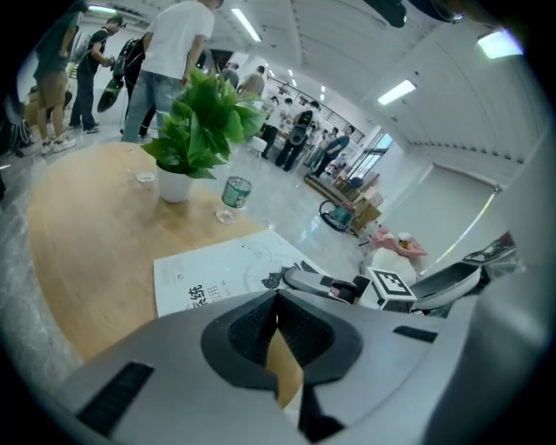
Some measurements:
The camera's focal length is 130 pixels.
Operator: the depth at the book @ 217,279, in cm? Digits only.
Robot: 22.0
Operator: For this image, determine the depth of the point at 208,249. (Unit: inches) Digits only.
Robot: 10.0
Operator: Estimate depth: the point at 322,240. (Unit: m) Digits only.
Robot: 1.629
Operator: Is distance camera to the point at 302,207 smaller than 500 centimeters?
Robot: Yep
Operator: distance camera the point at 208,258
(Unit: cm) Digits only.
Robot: 23.9
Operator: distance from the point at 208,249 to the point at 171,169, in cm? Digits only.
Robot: 18.6
